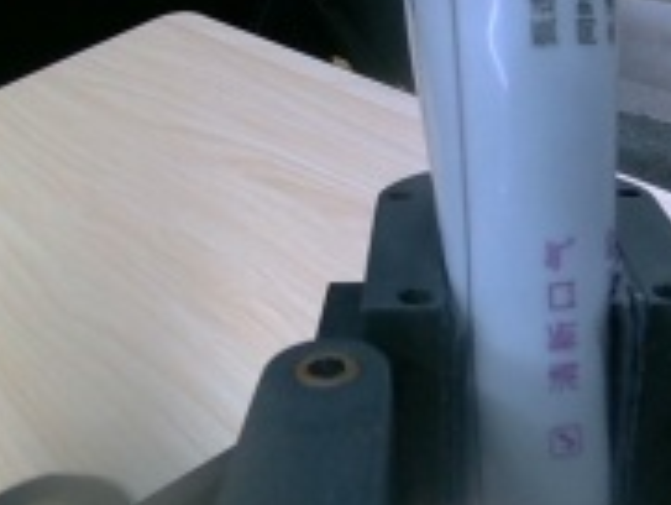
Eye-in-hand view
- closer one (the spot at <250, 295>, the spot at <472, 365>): spot at <472, 365>
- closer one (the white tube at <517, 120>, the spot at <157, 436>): white tube at <517, 120>
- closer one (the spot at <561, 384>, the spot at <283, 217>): spot at <561, 384>
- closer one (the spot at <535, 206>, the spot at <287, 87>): spot at <535, 206>
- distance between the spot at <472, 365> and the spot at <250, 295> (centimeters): 31.4
